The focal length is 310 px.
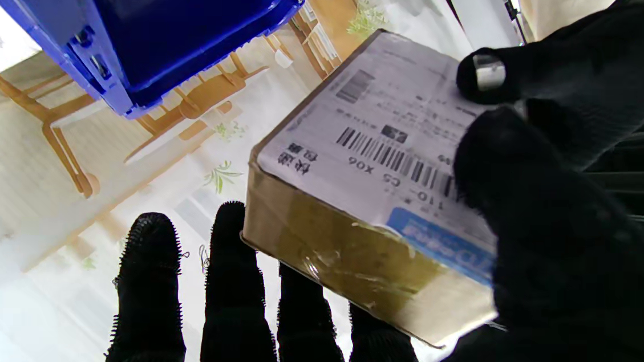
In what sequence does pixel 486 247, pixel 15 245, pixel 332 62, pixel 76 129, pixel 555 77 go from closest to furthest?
pixel 486 247
pixel 555 77
pixel 15 245
pixel 76 129
pixel 332 62

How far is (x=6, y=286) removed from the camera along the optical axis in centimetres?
43.3

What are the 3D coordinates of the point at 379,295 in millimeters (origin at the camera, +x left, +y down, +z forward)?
(-18, 36, 97)

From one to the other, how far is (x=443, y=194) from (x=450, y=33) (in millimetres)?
1322

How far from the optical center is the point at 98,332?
1.540 ft

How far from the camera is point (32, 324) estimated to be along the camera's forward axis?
0.434m

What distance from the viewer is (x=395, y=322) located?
0.104 metres

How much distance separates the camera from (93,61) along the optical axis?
0.455 feet

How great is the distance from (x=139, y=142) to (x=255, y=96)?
28.1 cm

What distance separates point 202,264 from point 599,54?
59.0 cm

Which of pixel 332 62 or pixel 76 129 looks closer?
pixel 76 129

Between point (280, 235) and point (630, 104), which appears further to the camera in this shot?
point (630, 104)

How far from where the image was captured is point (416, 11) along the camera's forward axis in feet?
3.701

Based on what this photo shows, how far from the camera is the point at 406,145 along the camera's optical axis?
0.100 metres

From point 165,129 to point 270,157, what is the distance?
630mm

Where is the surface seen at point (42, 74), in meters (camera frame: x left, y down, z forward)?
(0.504, -0.192, 0.533)

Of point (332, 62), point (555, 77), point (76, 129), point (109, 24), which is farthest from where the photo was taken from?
point (332, 62)

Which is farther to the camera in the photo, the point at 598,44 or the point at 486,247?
the point at 598,44

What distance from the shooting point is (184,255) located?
563 mm

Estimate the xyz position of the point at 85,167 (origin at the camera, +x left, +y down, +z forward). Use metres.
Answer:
(0.428, -0.025, 0.538)

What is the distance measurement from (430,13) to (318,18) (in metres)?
0.502

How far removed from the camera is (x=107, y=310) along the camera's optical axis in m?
0.484

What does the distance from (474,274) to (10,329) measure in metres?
0.631
